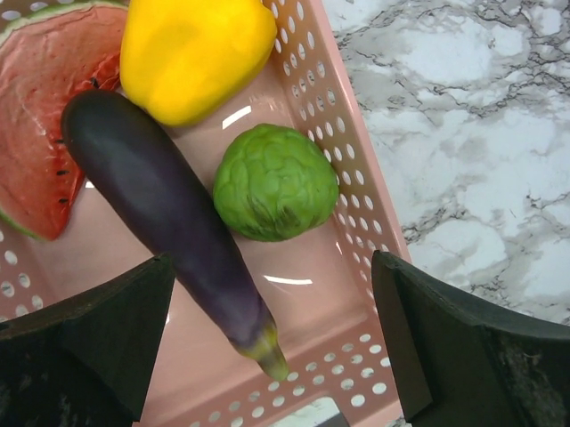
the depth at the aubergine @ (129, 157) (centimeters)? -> 18.3 centimeters
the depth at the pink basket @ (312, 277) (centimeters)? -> 26.2 centimeters
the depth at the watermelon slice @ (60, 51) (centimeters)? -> 18.4 centimeters
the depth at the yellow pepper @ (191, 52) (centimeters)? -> 17.3 centimeters
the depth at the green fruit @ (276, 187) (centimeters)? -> 17.7 centimeters
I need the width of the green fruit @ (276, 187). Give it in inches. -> 2.7 inches
